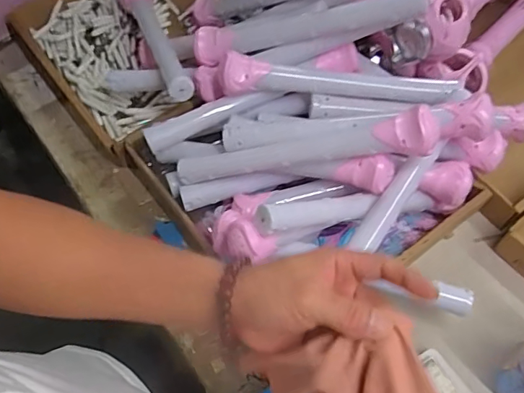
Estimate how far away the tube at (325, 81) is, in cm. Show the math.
Edges: (220, 73), (460, 84)
True span: about 30.0 cm
Span in pixels = sqrt((460 - 220)^2 + (84 - 73)^2) = 240 px
Focal length: about 480 px
Distance from the camera = focal length * true span / span in pixels = 480 * 30.0 / 240 = 60.0 cm
